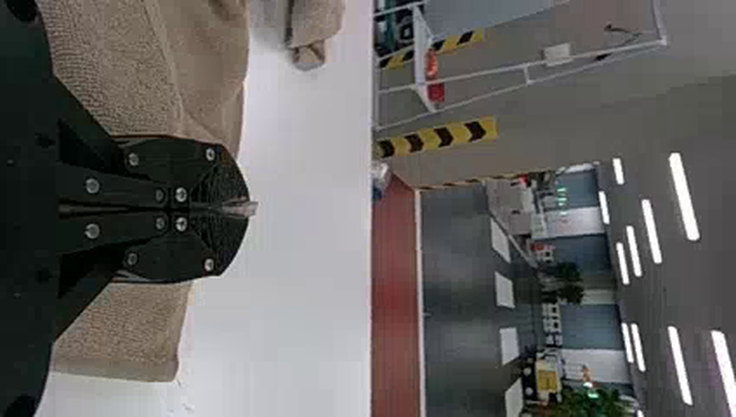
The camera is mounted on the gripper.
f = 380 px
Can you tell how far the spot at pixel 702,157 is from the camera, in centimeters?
About 452.4 cm from the camera.

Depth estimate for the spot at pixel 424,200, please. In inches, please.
That's 136.8 in.

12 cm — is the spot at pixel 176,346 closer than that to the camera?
no

